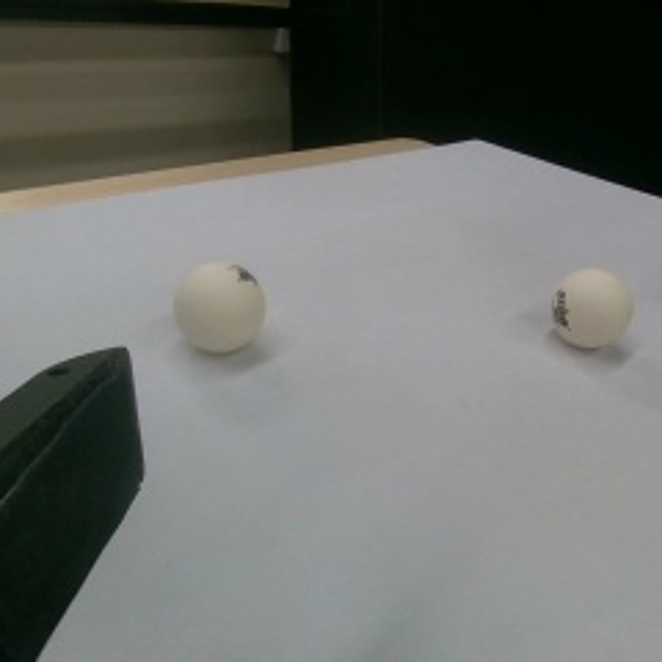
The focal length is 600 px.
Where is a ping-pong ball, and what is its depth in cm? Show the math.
Position in the image: (216, 296)
Edge pixels: (175, 307), (263, 307)
Apparent size = 263 - 175 = 88 px
Real size ≈ 3.7 cm
Depth = focal length · real size / apparent size = 600 · 3.7 / 88 = 25.2 cm
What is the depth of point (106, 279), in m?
0.317
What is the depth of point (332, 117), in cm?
143.6
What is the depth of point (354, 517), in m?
0.198
